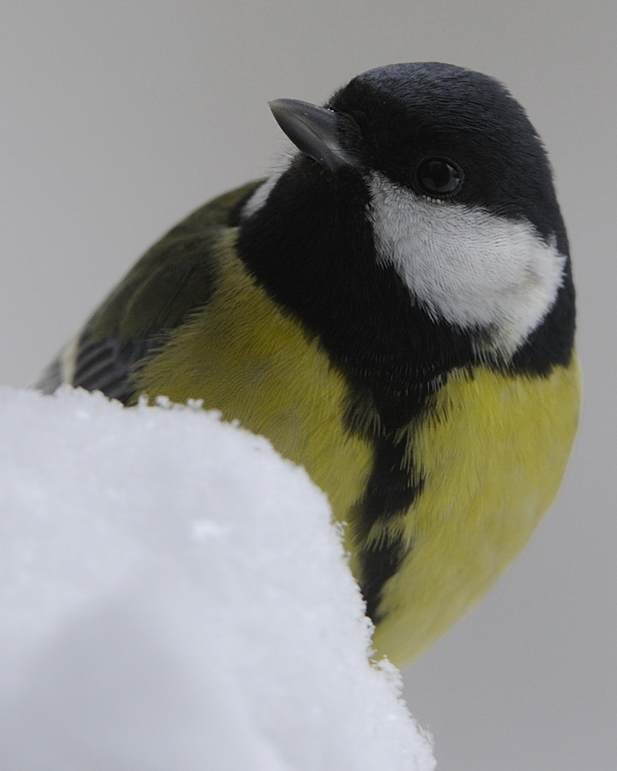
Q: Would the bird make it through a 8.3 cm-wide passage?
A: Yep
